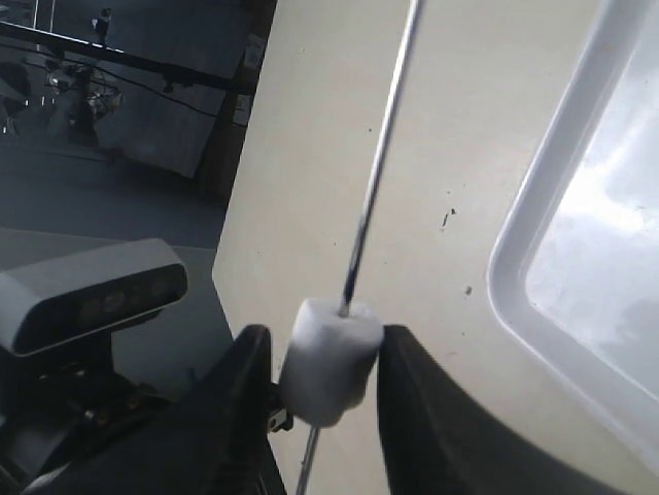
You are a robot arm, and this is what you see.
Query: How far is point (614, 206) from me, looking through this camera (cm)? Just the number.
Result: 21.0
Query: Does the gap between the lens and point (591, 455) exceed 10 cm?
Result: yes
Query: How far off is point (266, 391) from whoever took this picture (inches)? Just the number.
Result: 4.3
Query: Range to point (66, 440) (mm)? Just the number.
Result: 183
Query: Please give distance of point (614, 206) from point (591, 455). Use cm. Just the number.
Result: 10.0
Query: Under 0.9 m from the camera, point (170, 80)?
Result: no
